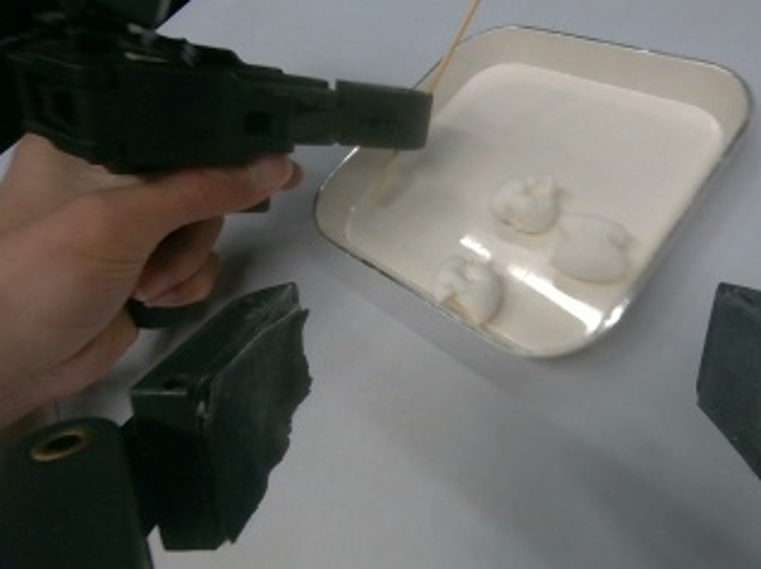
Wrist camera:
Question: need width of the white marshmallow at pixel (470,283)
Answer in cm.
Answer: 2.5 centimetres

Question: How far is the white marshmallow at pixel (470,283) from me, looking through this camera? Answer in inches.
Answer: 7.7 inches

